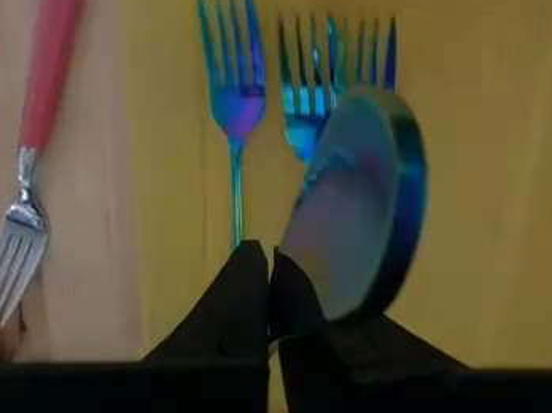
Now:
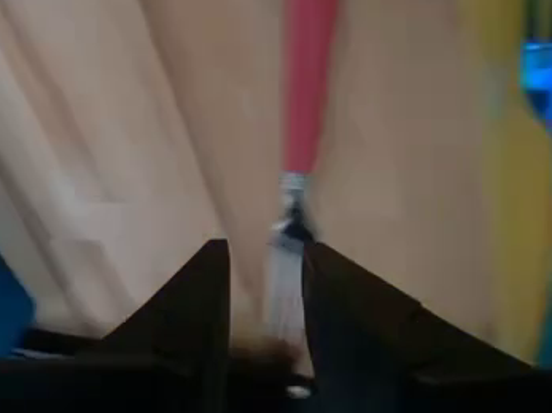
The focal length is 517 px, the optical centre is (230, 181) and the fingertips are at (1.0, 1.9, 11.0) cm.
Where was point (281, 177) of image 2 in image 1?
[19, 152]
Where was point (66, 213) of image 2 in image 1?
out of view
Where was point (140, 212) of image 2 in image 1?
out of view
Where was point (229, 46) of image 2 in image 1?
out of view
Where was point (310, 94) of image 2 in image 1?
[51, 73]
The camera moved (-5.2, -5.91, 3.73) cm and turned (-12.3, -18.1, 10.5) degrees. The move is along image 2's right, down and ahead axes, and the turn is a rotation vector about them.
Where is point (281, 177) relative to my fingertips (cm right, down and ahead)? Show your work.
Match in image 1: (19, 152)
Lens distortion: small
Without the rotation = (19, 152) rotated by (12.3, 18.1, -10.5) degrees = (178, 67)
Disparity in y = 67 − 177 = -110 px
Pixels from centre = 67 − 181 = -114 px
Depth = (focal length × move down − pixels from centre × move ahead) / disparity = (517 × (-5.91) − (-114) × 3.73) / (-110) = (-3055.47 − (-425.22)) / (-110) = -2630.25 / (-110) = 23.9 cm
Right of the camera = (x − centre x) × depth / focal length = (281 − 230) × 23.9 / 517 = 2.4 cm
Down from the camera = (y − centre y) × depth / focal length = (177 − 181) × 23.9 / 517 = -0.2 cm
Offset = (right, down, depth) − fingertips = (2.4, -0.2, 23.9) − (1.0, 1.9, 11.0) = (1.4, -2.1, 12.9) cm
If I closed now, would that point be between the fingertips? no
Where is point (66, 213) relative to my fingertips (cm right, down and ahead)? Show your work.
Match in image 1: out of view, so can't triangulate
Depth by eye ≈ 32.3 cm
Right of the camera = (x − centre x) × depth / focal length = (66 − 230) × 32.3 / 517 = -10.2 cm
Down from the camera = (y − centre y) × depth / focal length = (213 − 181) × 32.3 / 517 = 2.0 cm
Offset = (right, down, depth) − fingertips = (-10.2, 2.0, 32.3) − (1.0, 1.9, 11.0) = (-11.2, 0.1, 21.3) cm
If I closed now, would that point be between the fingertips? no
